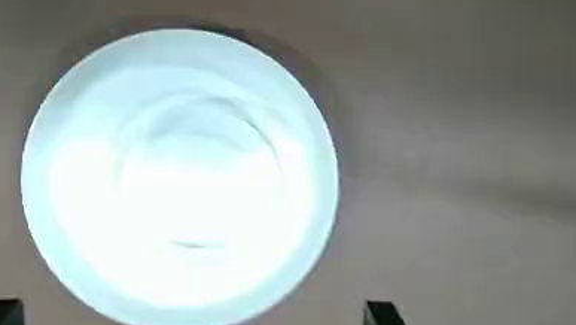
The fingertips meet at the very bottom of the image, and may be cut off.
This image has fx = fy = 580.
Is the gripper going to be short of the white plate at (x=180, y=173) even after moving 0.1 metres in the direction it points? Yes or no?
yes
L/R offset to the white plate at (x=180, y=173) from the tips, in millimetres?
left: 23 millimetres
